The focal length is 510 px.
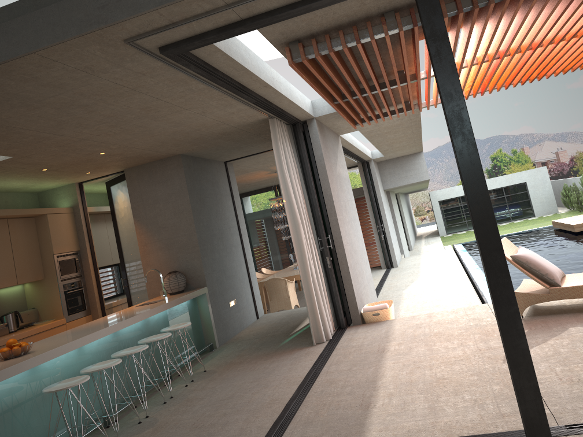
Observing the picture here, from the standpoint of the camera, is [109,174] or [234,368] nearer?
[234,368]

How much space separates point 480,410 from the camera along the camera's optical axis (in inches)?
144

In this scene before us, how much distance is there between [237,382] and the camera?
5.62m

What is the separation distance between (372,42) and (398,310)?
20.1 feet

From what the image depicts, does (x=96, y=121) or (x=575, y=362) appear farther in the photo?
(x=96, y=121)

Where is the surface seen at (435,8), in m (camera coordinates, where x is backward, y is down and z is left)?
(-2.95, -1.25, -0.86)

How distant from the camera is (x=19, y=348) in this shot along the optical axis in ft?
15.0

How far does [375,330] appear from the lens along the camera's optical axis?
6664mm

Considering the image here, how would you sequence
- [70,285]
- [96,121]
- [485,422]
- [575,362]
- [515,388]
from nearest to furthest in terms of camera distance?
1. [515,388]
2. [485,422]
3. [575,362]
4. [96,121]
5. [70,285]

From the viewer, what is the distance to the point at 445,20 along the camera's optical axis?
147 inches

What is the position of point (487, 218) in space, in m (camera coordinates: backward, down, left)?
(-2.93, 0.00, -1.12)

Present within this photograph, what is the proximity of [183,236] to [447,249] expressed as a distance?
1139cm

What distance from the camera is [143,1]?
9.83 ft

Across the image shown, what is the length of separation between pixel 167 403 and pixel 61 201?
4414 mm

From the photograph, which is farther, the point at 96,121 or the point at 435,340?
the point at 435,340

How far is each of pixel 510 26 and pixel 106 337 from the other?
501cm

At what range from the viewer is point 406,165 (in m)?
16.3

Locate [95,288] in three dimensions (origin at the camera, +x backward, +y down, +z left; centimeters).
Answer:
(-828, 111, 313)

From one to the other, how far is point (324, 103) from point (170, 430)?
181 inches

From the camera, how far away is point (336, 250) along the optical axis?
7.23 metres

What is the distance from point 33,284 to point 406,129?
24.2ft

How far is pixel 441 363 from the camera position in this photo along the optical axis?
480cm

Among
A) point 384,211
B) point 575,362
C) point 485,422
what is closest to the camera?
point 485,422
